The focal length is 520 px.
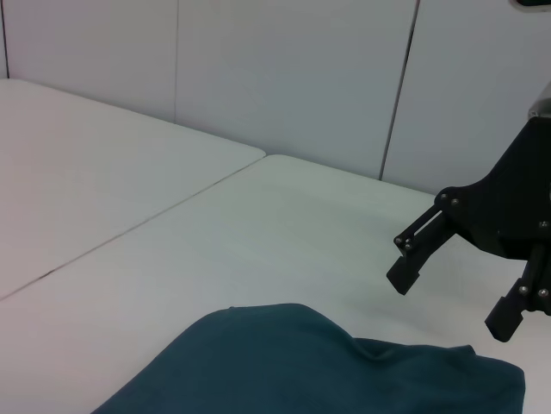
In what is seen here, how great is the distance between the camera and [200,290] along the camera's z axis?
0.473 m

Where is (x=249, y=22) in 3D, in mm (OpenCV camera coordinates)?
(-32, -286, 807)

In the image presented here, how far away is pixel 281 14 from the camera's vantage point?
2.558ft

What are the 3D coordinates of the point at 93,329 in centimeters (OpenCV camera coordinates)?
(-13.6, 9.2, 40.8)

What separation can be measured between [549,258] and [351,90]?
49.4cm

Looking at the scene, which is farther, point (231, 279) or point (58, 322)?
point (231, 279)

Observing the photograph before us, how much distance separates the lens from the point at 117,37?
92.6cm

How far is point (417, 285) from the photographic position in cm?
52.8

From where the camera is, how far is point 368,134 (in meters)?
0.788

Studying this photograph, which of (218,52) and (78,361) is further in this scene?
(218,52)

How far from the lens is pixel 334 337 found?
41.2 cm

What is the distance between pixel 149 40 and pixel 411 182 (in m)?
0.498

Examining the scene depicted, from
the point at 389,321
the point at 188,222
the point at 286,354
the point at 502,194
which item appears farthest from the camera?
the point at 188,222

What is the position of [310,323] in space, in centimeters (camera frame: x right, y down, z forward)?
(3.2, 9.0, 42.1)

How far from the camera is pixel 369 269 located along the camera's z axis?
21.50 inches

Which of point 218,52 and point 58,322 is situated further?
point 218,52

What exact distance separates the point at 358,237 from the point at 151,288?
255 millimetres

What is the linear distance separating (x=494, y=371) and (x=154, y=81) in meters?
0.734

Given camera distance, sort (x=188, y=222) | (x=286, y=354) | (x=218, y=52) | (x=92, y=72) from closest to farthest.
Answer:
(x=286, y=354) < (x=188, y=222) < (x=218, y=52) < (x=92, y=72)

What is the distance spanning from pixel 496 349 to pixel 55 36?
2.989ft

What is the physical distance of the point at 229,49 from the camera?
2.750ft

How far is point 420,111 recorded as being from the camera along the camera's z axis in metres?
0.744

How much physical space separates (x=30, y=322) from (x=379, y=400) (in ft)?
0.875
